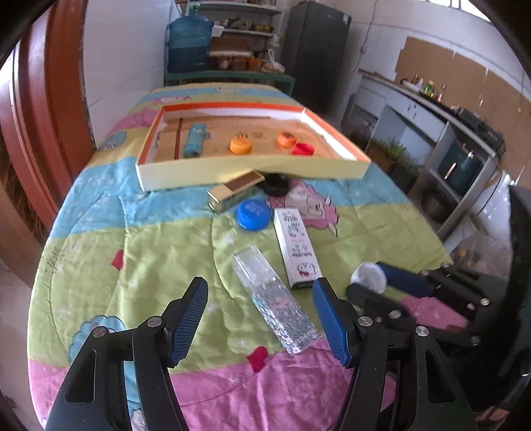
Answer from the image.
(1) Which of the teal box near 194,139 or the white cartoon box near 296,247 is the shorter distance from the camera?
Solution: The white cartoon box.
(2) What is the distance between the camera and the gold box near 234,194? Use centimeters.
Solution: Around 18.7 centimeters.
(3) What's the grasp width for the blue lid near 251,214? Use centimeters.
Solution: Around 3.1 centimeters.
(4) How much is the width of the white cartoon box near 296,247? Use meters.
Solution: Around 0.026 meters.
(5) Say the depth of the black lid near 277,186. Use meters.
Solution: Around 0.217 meters.
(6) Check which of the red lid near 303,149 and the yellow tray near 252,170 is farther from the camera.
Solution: The red lid.
